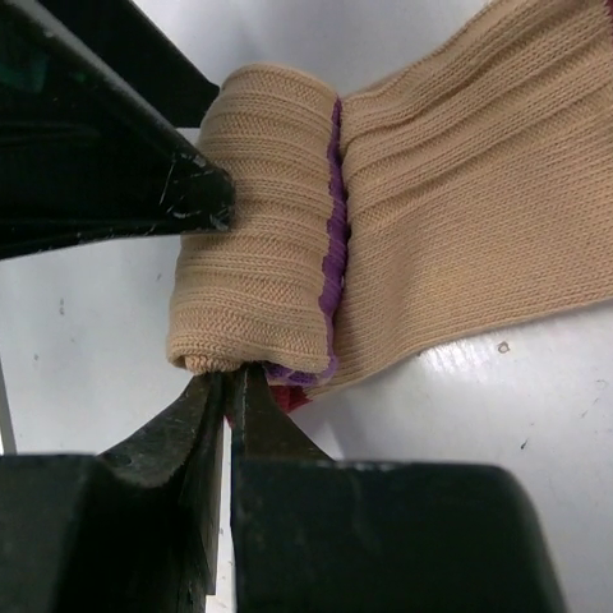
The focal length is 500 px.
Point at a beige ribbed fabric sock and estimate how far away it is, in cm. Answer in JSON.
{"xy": [494, 165], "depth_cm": 12.3}
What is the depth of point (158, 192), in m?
0.109
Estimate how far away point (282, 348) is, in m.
0.127
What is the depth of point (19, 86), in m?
0.091
